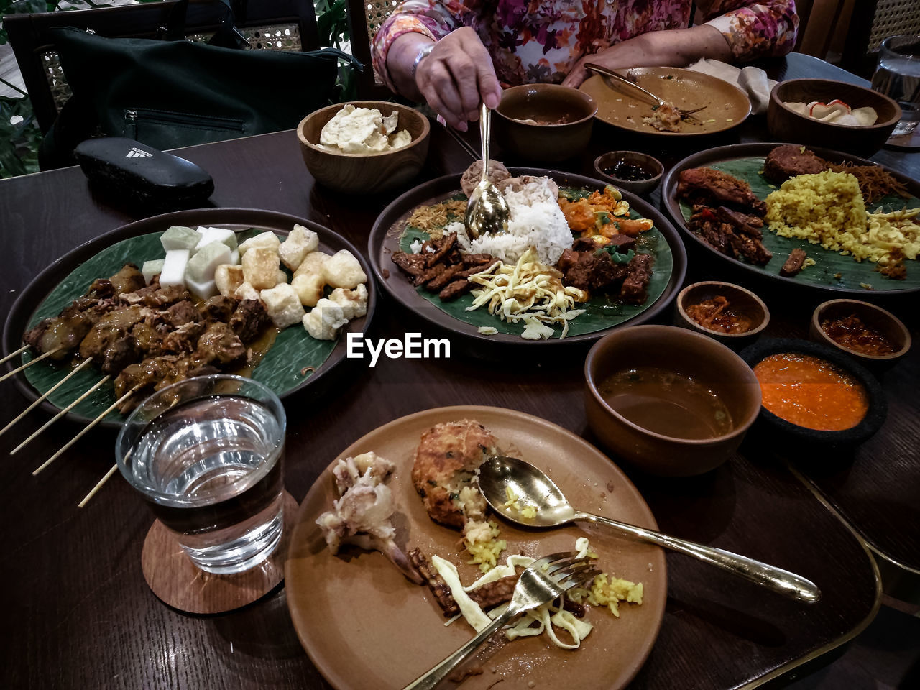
1. Next, the distance between the brown ceramic plate at (673, 91) and the small wooden bowl at (682, 362). Report lengths in centimeters. Roughly is fine. Digits only.
48
2. What's nearer the camera in this picture, the small wooden bowl at (682, 362) or point (170, 441)?
point (170, 441)
3. Find the distance between the metal spoon at (562, 514) and the camera. Report lengths in centimeters. Roughly is fine. Digits only.
40
4. Give me the range from the camera to the glass of water at (210, 466). Report lengths in centimeters. Roughly is fine. Digits only.
41
5. How far off is the brown ceramic plate at (673, 91) from whoever took this picture in centimeters? Roughly is fine. Digits only.
83
6. Estimate the camera's range to point (218, 585). Report lengths in centimeters. Roughly is fine. Digits only.
39
